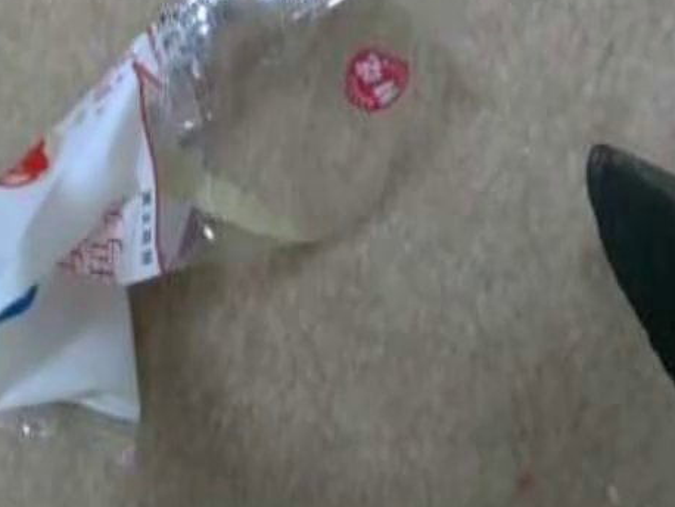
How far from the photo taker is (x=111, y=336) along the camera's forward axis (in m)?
0.141

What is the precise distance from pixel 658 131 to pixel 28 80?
0.428 ft

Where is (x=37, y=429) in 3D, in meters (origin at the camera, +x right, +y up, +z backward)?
(-0.062, -0.028, -0.143)

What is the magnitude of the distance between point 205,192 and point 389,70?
4.4 centimetres

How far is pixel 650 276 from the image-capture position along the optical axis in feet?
0.372

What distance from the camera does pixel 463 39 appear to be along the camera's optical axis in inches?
6.02

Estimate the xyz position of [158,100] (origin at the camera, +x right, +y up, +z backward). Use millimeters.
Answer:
(-37, 24, -143)

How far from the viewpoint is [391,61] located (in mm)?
154

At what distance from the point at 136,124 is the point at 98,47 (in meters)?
0.022

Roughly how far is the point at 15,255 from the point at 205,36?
0.052 m

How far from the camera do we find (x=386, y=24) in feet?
0.509

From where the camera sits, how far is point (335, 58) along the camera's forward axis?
0.510 feet

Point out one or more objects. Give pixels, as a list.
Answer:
- clear-and-white plastic wrapper (212, 164)

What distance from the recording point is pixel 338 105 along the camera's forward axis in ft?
0.506

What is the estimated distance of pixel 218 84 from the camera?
0.494ft
